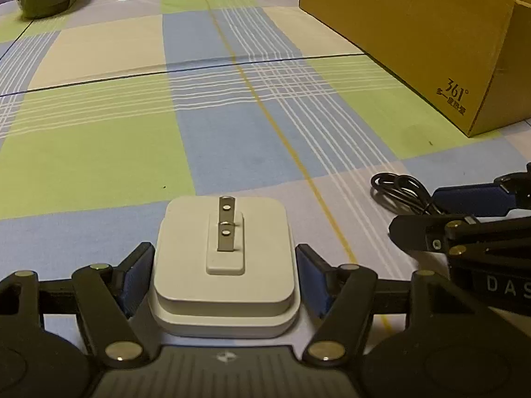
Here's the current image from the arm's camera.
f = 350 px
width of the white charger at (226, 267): 55 millimeters
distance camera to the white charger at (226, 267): 125 millimeters
